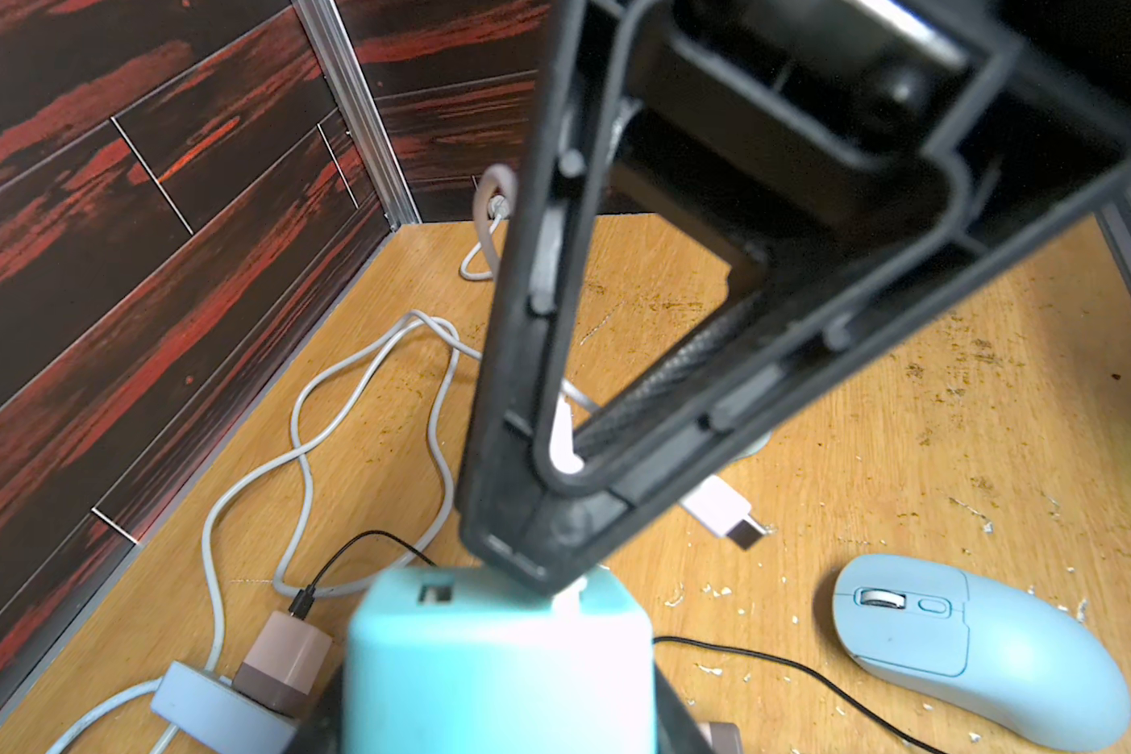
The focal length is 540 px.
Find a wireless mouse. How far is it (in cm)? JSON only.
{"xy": [943, 630], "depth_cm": 25.0}
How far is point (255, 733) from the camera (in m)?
0.296
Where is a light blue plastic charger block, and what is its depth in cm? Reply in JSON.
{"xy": [496, 740], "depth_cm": 6.4}
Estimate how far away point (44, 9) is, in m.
0.411
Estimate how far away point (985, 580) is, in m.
0.259
